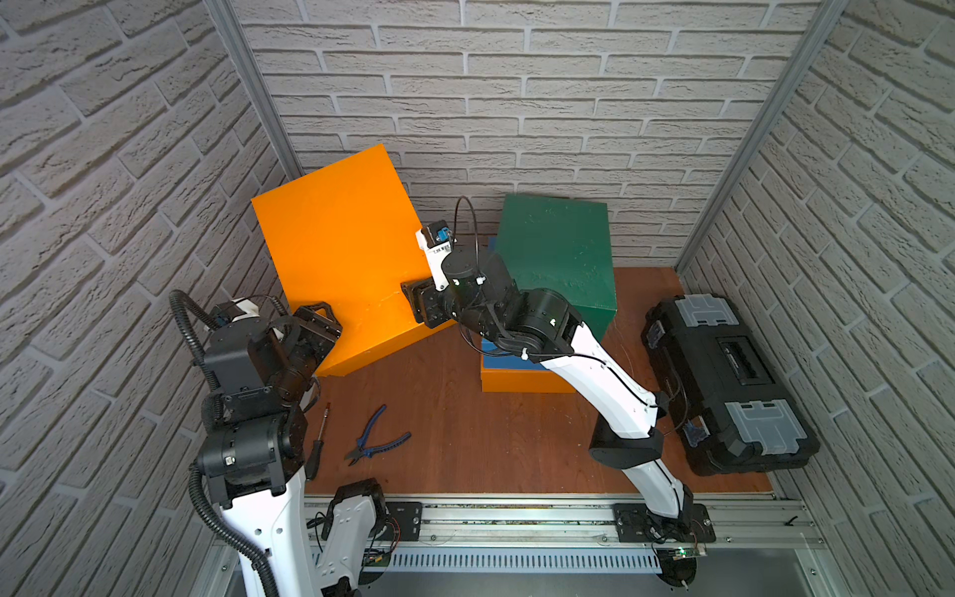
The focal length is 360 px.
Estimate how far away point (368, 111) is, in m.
0.875
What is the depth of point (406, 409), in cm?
91.6
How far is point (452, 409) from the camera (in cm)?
91.6
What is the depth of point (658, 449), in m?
0.472
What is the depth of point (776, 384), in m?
0.771
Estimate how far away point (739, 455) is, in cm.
69.3
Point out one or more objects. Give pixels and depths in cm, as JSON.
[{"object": "black plastic toolbox", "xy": [726, 406], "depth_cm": 73.9}, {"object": "blue handled pliers", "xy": [359, 450], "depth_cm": 83.7}]
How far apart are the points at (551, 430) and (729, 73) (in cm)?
92.0
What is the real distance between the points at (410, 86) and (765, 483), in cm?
122.3
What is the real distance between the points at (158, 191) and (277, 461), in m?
0.527
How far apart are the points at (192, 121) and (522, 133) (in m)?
0.683
